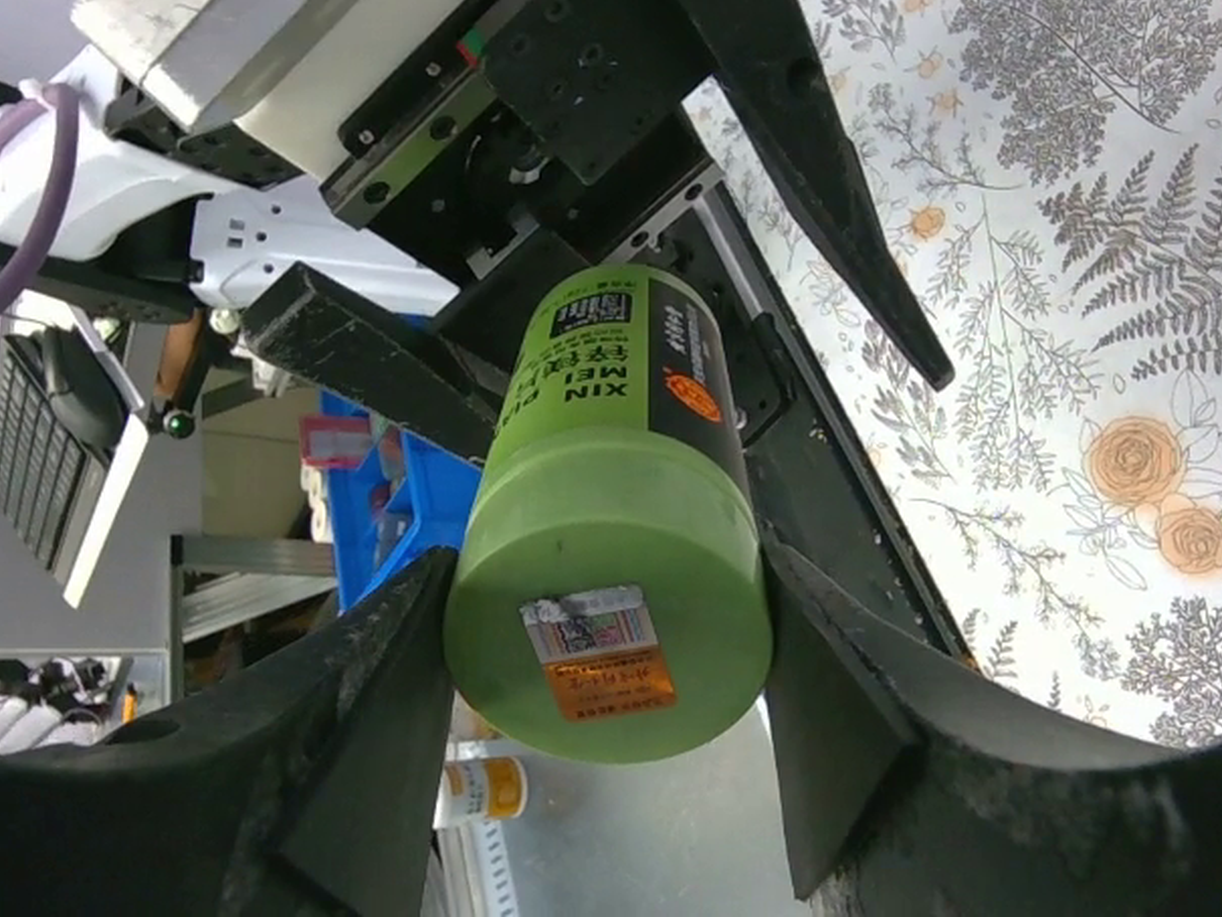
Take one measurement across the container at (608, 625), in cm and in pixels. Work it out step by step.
Actual size: about 4.2 cm
Edges: (467, 536), (745, 496)
Apparent size = sqrt((745 - 467)^2 + (536 - 496)^2) = 281 px
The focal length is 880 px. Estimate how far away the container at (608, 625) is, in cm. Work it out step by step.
Distance = focal length * actual size / apparent size = 880 * 4.2 / 281 = 13.2 cm
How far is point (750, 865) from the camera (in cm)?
52.7
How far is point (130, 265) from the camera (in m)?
0.469
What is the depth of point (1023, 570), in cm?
41.6
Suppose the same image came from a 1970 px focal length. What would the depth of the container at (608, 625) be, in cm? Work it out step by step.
Distance = focal length * actual size / apparent size = 1970 * 4.2 / 281 = 29.4 cm
